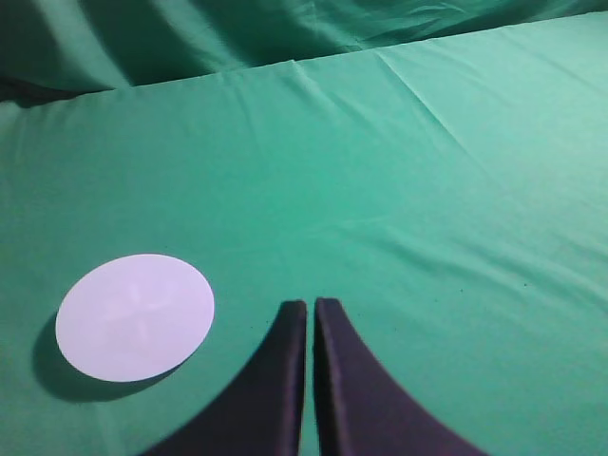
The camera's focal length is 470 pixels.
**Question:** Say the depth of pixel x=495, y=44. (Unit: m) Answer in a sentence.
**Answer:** I'd say 0.716 m.

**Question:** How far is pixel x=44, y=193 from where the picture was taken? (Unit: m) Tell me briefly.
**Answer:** Close to 0.501 m.

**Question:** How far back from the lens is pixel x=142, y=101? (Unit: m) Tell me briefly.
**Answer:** About 0.639 m from the camera.

